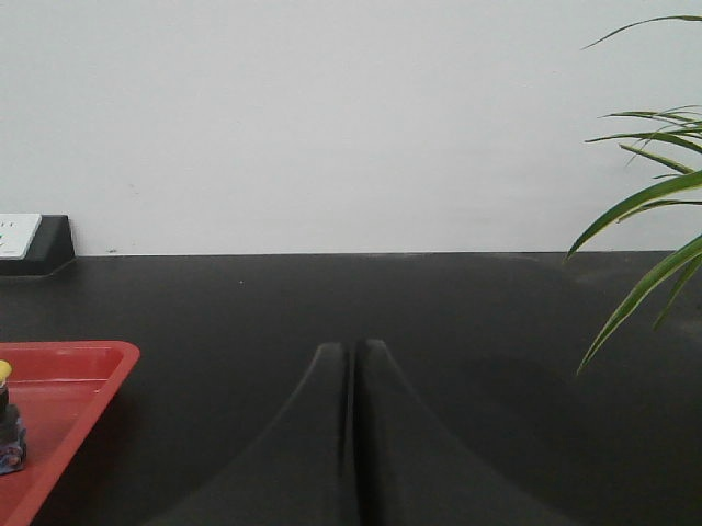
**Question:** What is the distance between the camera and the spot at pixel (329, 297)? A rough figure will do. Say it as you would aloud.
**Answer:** twenty-eight inches

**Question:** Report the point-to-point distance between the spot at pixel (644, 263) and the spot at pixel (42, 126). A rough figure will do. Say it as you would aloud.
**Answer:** thirty-six inches

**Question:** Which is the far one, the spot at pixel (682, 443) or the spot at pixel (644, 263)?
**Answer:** the spot at pixel (644, 263)

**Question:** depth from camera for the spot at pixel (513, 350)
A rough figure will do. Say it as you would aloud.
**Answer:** twenty-two inches

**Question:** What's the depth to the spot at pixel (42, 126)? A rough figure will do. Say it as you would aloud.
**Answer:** thirty-two inches

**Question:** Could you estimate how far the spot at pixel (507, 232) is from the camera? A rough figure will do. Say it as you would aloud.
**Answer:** thirty-five inches

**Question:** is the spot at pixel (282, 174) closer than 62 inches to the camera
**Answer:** yes

